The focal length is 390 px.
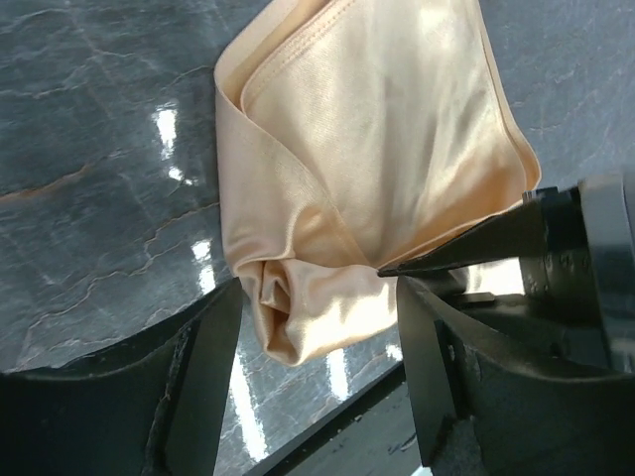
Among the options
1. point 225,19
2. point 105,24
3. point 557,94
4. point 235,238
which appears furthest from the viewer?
point 557,94

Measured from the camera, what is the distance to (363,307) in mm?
194

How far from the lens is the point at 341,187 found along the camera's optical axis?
0.205 m

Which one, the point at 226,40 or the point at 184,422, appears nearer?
the point at 184,422

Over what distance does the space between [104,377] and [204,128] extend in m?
0.113

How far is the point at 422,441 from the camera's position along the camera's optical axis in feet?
0.375

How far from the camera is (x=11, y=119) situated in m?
0.115

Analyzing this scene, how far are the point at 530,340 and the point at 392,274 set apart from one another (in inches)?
2.94

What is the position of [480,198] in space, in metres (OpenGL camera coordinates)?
(0.114, 0.030, -0.280)

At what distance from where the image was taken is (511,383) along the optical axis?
60 millimetres

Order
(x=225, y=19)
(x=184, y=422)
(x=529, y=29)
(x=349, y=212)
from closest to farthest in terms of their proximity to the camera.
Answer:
(x=184, y=422), (x=225, y=19), (x=349, y=212), (x=529, y=29)

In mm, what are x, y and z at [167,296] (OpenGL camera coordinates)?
(-65, -24, -162)

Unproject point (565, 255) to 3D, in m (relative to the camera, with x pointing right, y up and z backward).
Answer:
(0.093, -0.006, -0.148)

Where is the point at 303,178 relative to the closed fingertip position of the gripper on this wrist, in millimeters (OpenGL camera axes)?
(-7, 46, -25)

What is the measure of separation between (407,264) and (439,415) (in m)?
0.119

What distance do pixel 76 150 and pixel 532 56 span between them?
1.006 ft

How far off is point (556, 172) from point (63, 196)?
40.0cm

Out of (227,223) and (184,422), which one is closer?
(184,422)

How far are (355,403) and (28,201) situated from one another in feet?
0.751

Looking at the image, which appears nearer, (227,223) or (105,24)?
(105,24)

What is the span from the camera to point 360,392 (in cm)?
27.1

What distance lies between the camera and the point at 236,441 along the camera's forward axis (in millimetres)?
210

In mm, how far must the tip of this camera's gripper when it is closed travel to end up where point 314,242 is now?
54

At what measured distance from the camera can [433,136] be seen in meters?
0.241

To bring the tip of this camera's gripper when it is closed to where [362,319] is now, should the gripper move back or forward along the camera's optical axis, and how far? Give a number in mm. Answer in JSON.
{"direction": "forward", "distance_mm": 46}

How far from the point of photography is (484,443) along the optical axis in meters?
0.070

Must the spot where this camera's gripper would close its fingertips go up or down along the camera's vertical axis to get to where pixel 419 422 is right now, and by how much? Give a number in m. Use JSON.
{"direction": "down", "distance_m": 0.037}
